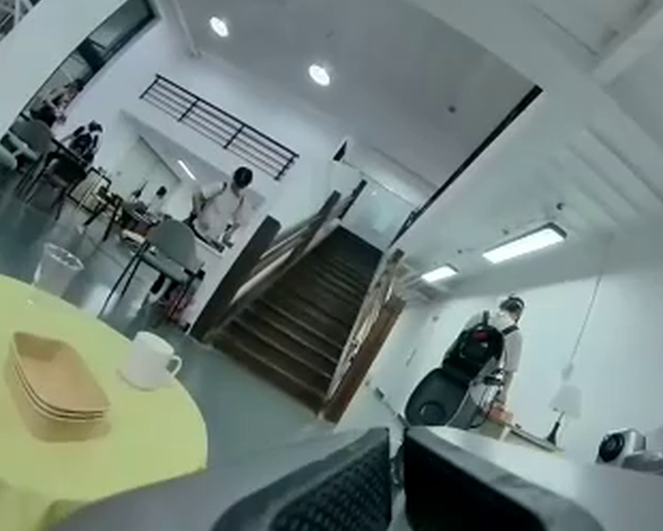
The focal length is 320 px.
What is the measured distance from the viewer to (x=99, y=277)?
8.868 feet

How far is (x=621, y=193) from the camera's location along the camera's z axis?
1.74 m

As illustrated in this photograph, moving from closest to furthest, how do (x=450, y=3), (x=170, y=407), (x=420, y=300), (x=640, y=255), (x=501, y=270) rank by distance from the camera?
1. (x=170, y=407)
2. (x=450, y=3)
3. (x=640, y=255)
4. (x=501, y=270)
5. (x=420, y=300)

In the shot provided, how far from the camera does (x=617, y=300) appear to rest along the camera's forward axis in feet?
5.74

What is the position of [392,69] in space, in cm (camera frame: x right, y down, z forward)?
(105.7, -379.7, 561.1)

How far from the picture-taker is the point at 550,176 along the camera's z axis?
2107 millimetres

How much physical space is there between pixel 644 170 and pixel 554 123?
735 millimetres

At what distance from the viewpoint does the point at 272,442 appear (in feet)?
5.74

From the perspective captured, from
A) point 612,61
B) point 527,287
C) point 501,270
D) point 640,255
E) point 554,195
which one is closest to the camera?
point 612,61

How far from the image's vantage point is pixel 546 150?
179.4 cm

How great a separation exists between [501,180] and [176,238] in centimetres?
259.1

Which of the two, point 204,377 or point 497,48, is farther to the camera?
point 204,377

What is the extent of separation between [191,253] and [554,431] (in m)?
2.73

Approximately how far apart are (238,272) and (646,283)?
3.24 m

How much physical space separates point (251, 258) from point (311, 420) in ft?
4.92

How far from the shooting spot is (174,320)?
111.99 inches

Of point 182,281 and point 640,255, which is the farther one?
point 182,281

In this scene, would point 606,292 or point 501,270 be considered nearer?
point 606,292

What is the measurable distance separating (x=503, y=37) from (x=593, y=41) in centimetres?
48.9

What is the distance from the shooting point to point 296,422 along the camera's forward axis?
2242 mm

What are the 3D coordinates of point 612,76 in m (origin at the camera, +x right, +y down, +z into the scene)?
(1.298, -0.944, 1.055)

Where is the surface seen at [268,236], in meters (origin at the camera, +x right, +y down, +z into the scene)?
(-0.583, -0.265, 2.995)

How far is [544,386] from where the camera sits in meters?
2.05
